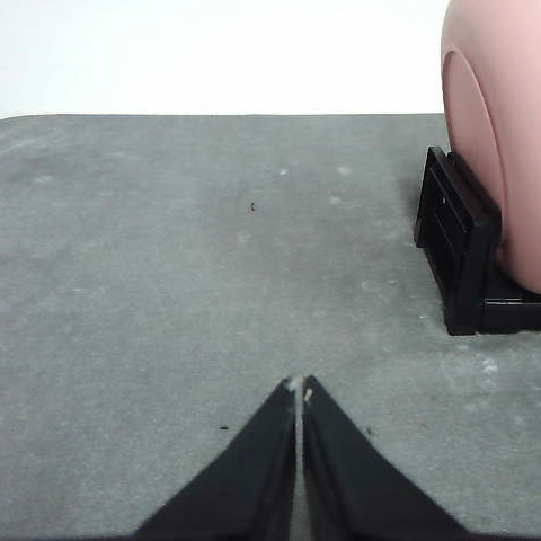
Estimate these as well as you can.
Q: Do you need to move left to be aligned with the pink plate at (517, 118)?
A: no
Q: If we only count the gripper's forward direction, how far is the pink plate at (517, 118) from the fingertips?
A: About 13.6 cm along the axis.
